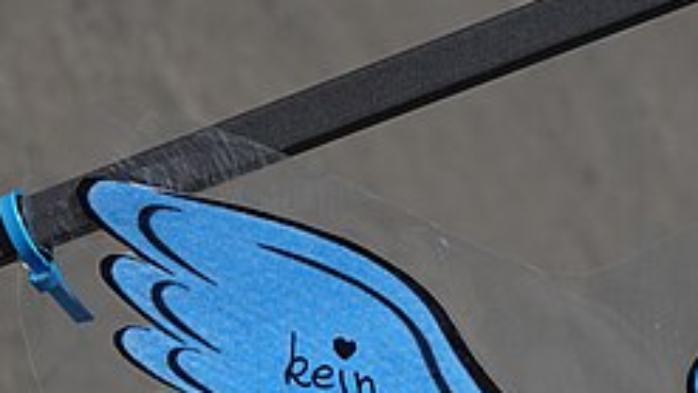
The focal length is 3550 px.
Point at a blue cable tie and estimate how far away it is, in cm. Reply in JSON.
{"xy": [38, 258], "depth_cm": 76.3}
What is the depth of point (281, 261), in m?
0.76
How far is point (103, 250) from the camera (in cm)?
76.7
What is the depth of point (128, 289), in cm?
76.0
